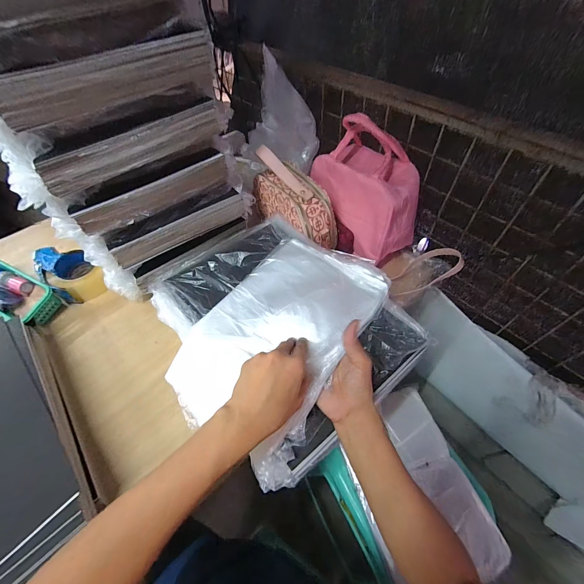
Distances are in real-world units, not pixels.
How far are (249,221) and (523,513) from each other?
4.063 feet

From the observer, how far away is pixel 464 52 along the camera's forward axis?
18.63 inches

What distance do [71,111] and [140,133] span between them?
2.96 inches

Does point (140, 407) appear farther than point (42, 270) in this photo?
No

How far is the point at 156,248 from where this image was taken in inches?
21.41

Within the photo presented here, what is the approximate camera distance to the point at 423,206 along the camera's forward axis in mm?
632

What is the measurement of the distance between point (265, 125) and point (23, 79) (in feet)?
1.596

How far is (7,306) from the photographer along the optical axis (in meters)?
0.592

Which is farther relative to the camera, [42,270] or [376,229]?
[42,270]

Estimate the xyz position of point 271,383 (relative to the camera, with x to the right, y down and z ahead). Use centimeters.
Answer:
(-2.1, 9.4, 29.2)

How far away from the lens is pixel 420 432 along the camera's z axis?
2.083ft

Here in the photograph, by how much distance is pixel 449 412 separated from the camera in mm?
895

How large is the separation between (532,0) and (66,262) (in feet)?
3.147

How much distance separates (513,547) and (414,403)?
887 mm

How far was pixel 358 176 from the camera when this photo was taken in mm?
539

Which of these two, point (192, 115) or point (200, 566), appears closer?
point (192, 115)

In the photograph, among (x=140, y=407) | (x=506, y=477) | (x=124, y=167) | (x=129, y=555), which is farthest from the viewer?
(x=506, y=477)

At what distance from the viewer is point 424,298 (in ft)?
2.382

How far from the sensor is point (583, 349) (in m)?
0.538

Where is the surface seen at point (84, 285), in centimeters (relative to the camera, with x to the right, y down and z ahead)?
(-45.3, -1.4, 62.2)

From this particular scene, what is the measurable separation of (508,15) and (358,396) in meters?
0.591

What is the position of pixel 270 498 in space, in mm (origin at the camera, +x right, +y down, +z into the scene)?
(-85, 835, 1148)

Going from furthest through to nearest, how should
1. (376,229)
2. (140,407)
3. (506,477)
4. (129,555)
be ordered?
(506,477) > (376,229) > (140,407) > (129,555)
